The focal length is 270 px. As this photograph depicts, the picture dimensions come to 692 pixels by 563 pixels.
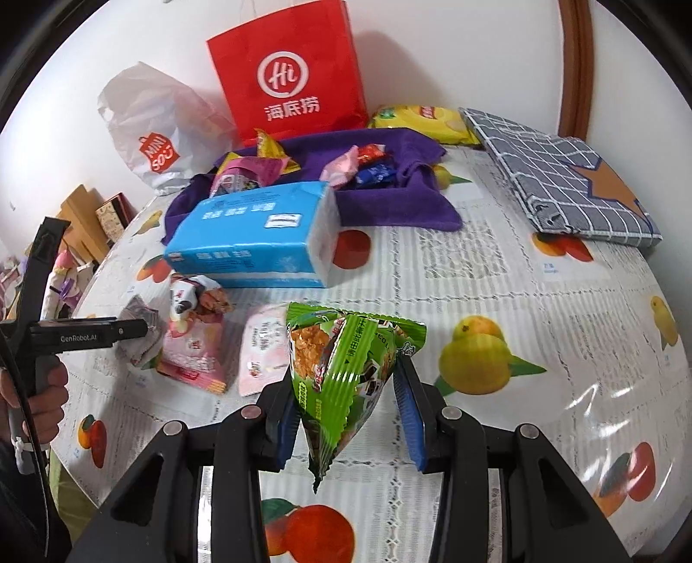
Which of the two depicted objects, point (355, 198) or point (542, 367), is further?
point (355, 198)

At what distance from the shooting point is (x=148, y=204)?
454 millimetres

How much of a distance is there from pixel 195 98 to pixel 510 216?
56.0cm

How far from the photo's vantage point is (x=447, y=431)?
0.07 meters

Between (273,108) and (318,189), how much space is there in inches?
10.98

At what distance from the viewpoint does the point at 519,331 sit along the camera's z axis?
0.17m

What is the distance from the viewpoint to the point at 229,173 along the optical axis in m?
0.28

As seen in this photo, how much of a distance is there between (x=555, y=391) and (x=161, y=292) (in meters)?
0.39

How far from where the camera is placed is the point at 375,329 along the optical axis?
0.09 metres

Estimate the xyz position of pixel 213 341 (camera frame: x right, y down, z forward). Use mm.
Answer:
(-101, 34, 173)

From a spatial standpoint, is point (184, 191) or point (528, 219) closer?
point (528, 219)

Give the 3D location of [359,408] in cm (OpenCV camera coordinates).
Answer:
(0.3, 3.8, 8.4)

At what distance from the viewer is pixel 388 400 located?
6.04 inches

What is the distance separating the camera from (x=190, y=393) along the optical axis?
170mm

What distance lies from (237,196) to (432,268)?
0.632 feet

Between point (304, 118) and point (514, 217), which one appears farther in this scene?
point (304, 118)

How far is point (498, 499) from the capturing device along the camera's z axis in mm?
102
